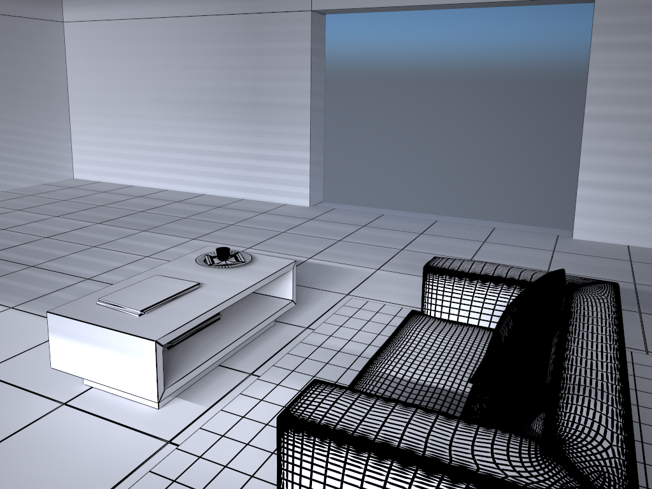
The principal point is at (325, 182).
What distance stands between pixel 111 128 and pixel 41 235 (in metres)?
2.84

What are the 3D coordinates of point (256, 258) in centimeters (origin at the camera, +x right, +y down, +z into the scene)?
(-42, 46, 339)

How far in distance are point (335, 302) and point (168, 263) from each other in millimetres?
1135

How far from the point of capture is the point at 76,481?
2041 millimetres

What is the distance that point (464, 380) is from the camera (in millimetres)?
2198

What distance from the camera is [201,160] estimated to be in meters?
7.18

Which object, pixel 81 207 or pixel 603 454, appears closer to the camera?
pixel 603 454

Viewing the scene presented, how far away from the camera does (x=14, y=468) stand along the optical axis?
211 centimetres

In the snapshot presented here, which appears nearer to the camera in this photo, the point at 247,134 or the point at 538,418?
the point at 538,418

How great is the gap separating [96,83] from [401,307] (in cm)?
591

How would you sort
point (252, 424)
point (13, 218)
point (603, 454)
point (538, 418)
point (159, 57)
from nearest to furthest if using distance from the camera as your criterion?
point (603, 454) → point (538, 418) → point (252, 424) → point (13, 218) → point (159, 57)

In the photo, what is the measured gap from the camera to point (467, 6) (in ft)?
18.7

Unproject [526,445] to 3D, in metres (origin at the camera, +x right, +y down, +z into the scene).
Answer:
(0.51, 0.66, 1.42)

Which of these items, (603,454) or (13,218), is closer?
(603,454)

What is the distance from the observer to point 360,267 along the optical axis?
4.46m

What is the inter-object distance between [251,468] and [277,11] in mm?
5233

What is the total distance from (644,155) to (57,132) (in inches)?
286

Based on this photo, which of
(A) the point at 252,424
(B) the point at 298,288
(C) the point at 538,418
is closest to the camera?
(C) the point at 538,418

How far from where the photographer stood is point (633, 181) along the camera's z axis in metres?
5.08

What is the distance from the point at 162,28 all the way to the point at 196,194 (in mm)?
2145

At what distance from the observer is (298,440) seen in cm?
151

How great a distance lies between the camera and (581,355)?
1896 millimetres

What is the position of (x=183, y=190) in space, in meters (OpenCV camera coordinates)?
(-1.87, 0.10, 7.38)
